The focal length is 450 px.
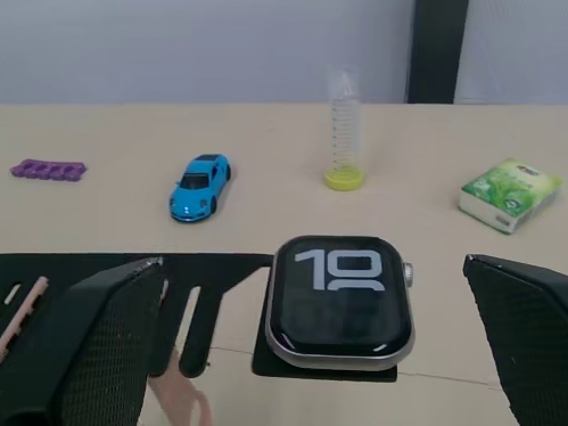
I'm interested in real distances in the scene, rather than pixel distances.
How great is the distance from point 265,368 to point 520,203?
35.4cm

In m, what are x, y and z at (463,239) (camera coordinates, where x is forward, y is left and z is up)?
(0.395, -0.155, -0.023)

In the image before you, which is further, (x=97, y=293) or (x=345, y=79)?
(x=345, y=79)

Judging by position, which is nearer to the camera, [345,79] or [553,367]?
[553,367]

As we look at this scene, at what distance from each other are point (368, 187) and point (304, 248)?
1.179 ft

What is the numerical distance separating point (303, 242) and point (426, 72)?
0.683m

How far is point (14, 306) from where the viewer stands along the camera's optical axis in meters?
0.134

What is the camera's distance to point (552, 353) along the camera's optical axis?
74 millimetres

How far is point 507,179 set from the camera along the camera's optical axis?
41.2 centimetres

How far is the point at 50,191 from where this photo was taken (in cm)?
50.9

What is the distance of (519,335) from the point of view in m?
0.085

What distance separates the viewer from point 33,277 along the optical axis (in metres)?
0.142

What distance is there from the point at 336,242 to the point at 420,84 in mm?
688

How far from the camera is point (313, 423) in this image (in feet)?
0.897

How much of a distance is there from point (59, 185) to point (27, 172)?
60 millimetres

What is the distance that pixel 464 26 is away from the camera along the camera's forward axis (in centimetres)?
68.8

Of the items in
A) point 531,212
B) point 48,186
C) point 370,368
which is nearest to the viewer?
point 370,368

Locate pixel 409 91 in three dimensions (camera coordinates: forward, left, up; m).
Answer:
(0.746, -0.203, 0.197)

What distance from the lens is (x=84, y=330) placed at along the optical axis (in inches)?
2.54

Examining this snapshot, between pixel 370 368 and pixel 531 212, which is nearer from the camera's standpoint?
pixel 370 368

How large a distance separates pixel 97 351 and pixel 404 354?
0.057 m

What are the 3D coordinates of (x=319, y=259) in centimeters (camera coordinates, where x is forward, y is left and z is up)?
(11.1, -0.8, -1.1)

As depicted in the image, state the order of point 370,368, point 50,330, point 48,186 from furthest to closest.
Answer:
point 48,186
point 370,368
point 50,330
